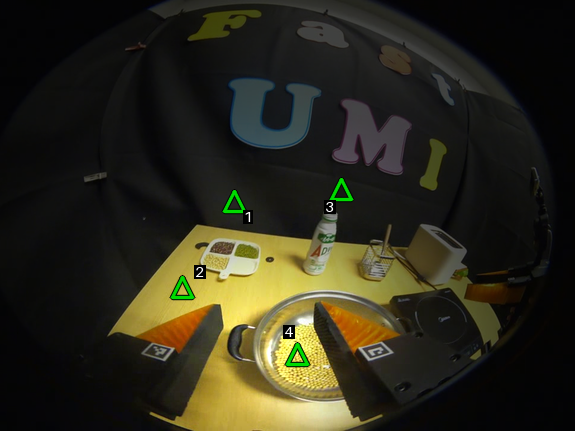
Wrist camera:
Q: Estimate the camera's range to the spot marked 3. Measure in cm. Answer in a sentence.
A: Relative to the camera, the spot marked 3 sits at a depth of 72.8 cm.
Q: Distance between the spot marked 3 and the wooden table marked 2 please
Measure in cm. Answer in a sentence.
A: The Euclidean distance from the spot marked 3 to the wooden table marked 2 measures 65.7 cm.
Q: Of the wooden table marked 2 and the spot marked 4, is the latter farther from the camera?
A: No.
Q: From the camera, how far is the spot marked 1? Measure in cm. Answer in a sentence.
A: Looking through the camera, the spot marked 1 is about 67.9 cm away.
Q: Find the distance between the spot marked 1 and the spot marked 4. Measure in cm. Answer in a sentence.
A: Taking depth into account, the spot marked 1 and the spot marked 4 are 58.5 cm apart.
